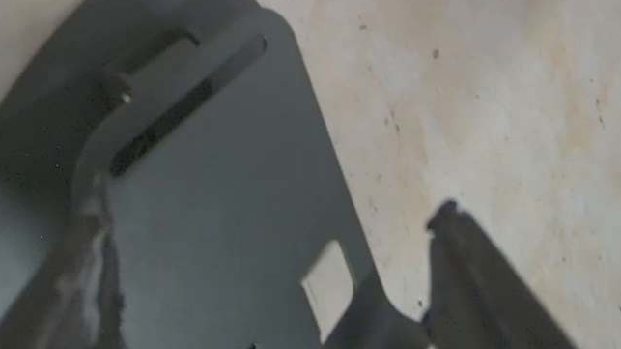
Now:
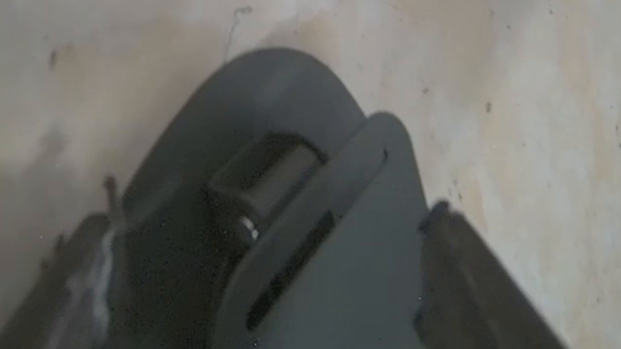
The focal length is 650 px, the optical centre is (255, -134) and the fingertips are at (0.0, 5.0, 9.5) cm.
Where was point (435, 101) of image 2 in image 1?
[373, 39]
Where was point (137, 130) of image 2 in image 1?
[60, 7]
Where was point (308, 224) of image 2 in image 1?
[182, 89]
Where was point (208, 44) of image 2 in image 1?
out of view
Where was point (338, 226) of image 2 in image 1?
[215, 97]
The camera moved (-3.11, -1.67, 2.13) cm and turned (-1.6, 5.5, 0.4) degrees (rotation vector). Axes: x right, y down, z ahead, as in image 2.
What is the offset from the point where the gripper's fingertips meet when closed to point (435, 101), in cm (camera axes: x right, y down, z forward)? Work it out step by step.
Match in image 1: (373, 39)
Lens distortion: small
Without the rotation = (373, 39) rotated by (1.6, -5.5, -0.4) degrees = (310, 17)
Parallax in x = 310 - 435 = -125 px
Pixels from centre = 310 - 255 = 55 px
Depth = (focal length × move right - pixels from centre × move ahead) / parallax = (650 × (-3.11) - 55 × 2.13) / (-125) = (-2021.5 - 117.15) / (-125) = -2138.65 / (-125) = 17.1 cm
Right of the camera ≈ 4.7 cm
Down from the camera ≈ 5.8 cm
From the fingertips = (right, down, depth) - fingertips = (4.7, 5.8, 17.1) - (0.0, 5.0, 9.5) = (4.7, 0.8, 7.6) cm
Is that point where the fingertips would close? no
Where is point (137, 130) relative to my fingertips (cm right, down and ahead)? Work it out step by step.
Match in image 1: (60, 7)
Lens distortion: small
Without the rotation = (60, 7) rotated by (1.6, -5.5, -0.4) degrees = (-8, -6)
Parallax in x = -8 - 137 = -145 px
Pixels from centre = -8 - 255 = -263 px
Depth = (focal length × move right - pixels from centre × move ahead) / parallax = (650 × (-3.11) - (-263) × 2.13) / (-145) = (-2021.5 - (-560.19)) / (-145) = -1461.31 / (-145) = 10.1 cm
Right of the camera ≈ -1.8 cm
Down from the camera ≈ 3.8 cm
From the fingertips = (right, down, depth) - fingertips = (-1.8, 3.8, 10.1) - (0.0, 5.0, 9.5) = (-1.8, -1.2, 0.6) cm
Is that point where the fingertips would close? maybe
